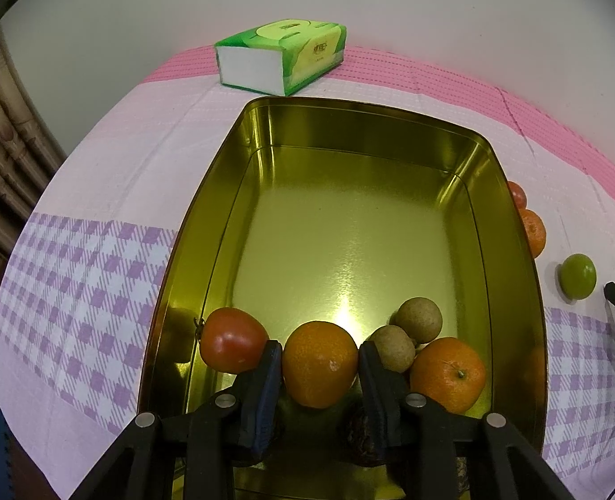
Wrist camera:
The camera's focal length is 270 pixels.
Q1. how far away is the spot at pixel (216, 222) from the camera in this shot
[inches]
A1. 6.0in

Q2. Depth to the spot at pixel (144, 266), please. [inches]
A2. 6.2in

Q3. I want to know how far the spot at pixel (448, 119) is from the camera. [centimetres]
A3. 25.0cm

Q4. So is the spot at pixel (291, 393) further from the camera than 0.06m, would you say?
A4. yes

